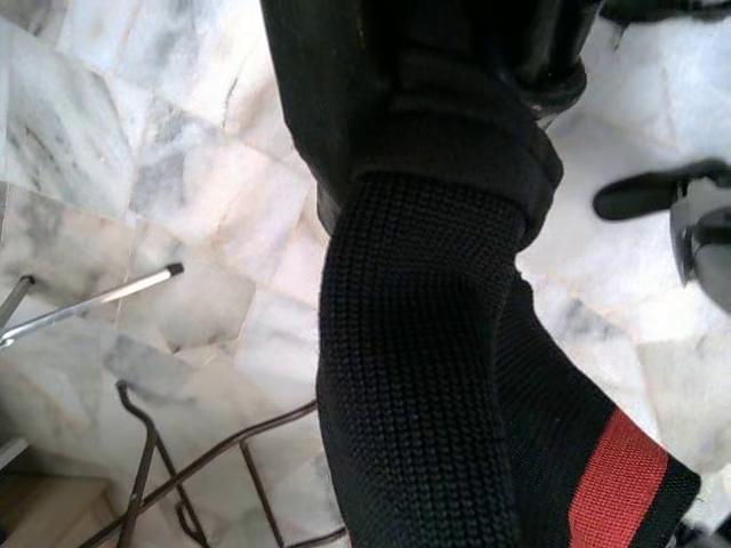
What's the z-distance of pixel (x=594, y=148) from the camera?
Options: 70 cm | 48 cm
70 cm
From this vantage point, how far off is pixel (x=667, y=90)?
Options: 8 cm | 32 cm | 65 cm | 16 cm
65 cm
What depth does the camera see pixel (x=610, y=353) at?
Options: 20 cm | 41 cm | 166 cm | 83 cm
83 cm
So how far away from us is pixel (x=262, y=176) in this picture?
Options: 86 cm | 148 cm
86 cm
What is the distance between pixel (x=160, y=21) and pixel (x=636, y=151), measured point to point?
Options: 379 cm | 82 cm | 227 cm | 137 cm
82 cm
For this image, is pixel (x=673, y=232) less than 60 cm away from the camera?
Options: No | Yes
Yes
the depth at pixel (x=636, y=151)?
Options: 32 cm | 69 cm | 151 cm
69 cm
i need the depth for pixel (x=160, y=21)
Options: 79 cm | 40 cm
79 cm
